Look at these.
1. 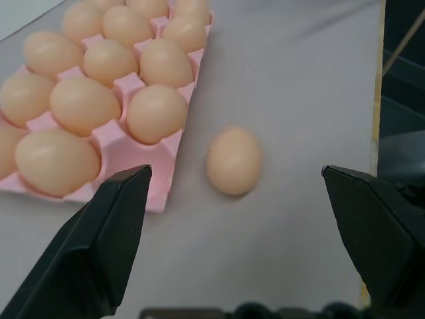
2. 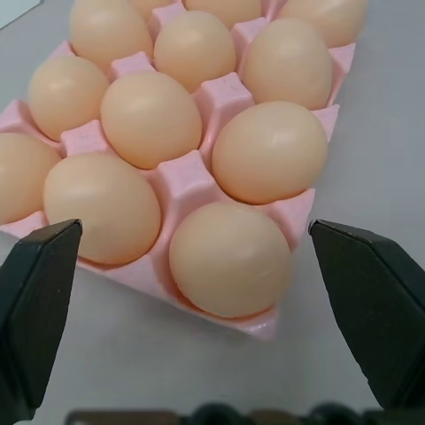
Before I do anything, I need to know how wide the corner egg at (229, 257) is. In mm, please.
38 millimetres
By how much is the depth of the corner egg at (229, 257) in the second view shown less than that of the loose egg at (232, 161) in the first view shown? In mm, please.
56 millimetres
